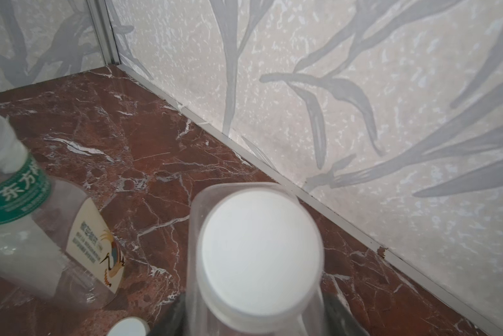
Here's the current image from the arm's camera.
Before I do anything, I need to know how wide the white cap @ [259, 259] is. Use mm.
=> I'd estimate 39 millimeters.
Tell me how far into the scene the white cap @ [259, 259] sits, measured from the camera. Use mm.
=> I'd say 65 millimeters.
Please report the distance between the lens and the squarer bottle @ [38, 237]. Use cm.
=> 14.2 centimeters.
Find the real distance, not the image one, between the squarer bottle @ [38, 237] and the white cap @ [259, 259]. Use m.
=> Roughly 0.163 meters in a straight line.
